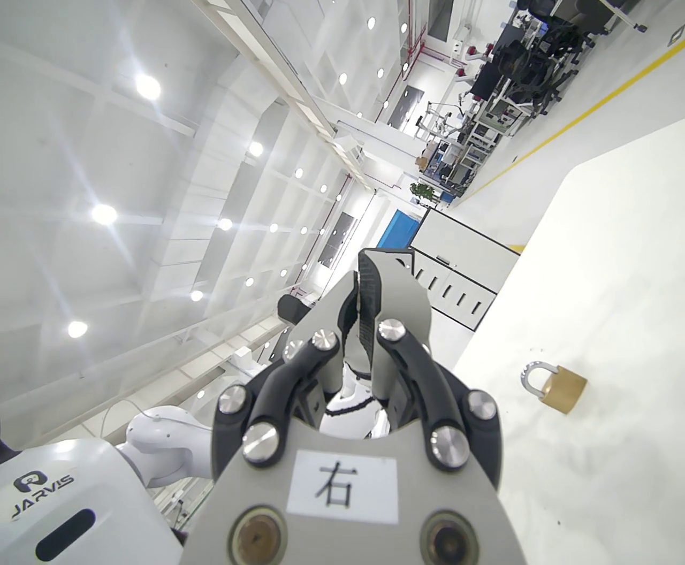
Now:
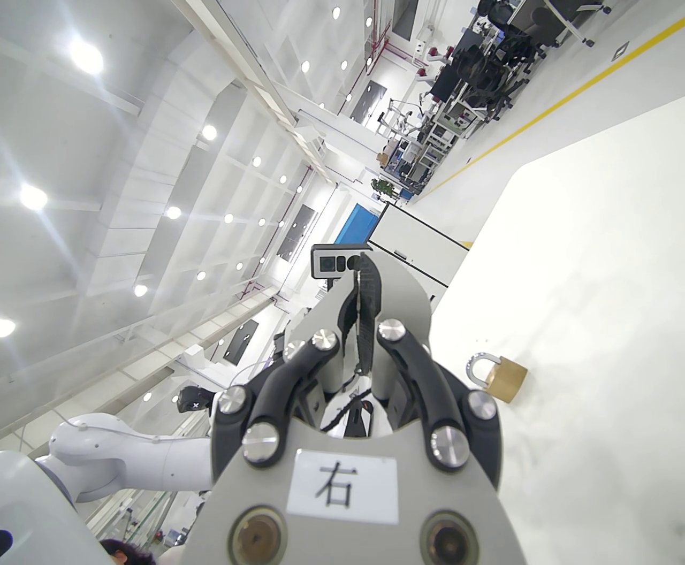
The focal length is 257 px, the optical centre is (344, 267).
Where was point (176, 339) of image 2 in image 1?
[227, 341]
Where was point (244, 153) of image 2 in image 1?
[287, 166]
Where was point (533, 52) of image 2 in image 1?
[580, 42]
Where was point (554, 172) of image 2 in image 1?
[611, 172]
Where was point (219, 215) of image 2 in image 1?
[265, 225]
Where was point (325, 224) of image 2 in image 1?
[364, 231]
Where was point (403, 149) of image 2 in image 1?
[443, 151]
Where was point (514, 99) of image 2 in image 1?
[563, 92]
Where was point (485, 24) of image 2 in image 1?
[525, 17]
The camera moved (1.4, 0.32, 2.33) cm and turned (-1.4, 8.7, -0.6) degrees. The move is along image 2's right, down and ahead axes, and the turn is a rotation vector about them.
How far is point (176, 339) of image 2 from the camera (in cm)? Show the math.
Same point in image 1: (227, 341)
Lens distortion: too large to triangulate
Depth ≈ 476.0 cm
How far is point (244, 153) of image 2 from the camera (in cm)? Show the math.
Same point in image 1: (287, 166)
Lens distortion: small
Without the rotation = (287, 166) rotated by (1.4, -8.7, 0.6) degrees = (245, 153)
Disparity in x = 245 - 244 = 1 px, too small to triangulate
Depth ≈ 439.6 cm
